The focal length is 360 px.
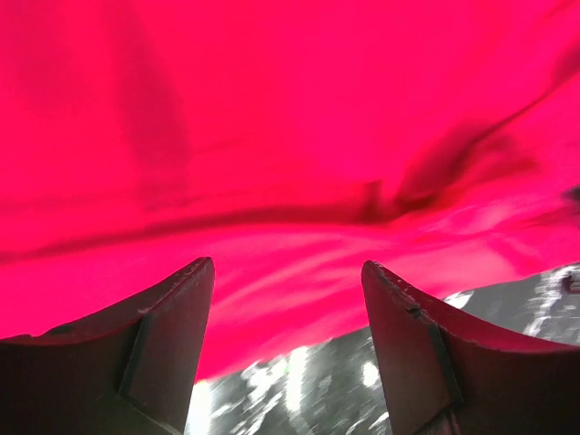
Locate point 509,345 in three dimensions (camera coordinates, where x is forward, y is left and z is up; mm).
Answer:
(62, -39, -23)

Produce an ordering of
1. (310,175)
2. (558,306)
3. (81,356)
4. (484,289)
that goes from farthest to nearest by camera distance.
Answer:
(558,306), (484,289), (310,175), (81,356)

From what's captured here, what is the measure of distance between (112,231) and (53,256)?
0.03 m

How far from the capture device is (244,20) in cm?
14.6

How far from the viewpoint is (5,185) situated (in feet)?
0.46

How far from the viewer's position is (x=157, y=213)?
167 millimetres

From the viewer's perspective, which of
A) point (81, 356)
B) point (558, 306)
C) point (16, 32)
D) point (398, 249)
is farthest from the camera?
point (558, 306)

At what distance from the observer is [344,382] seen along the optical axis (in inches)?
11.13

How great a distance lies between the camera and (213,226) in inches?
7.07

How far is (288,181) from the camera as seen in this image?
0.601 ft

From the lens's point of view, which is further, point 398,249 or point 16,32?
point 398,249

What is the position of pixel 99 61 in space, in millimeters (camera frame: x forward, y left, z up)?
(135, 73, 59)

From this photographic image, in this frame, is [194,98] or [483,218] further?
[483,218]

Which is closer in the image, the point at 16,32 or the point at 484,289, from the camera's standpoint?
the point at 16,32

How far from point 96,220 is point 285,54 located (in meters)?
0.11

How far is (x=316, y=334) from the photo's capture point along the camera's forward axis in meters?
0.24

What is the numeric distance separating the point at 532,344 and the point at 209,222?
14.3cm

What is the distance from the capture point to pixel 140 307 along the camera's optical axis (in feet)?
0.29

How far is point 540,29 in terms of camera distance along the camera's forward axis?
19.6 cm

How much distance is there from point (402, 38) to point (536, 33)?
0.09 m

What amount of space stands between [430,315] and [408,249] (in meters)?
0.16

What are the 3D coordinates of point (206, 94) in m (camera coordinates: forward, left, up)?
(0.154, 0.036, 0.053)

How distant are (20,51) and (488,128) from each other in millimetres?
234
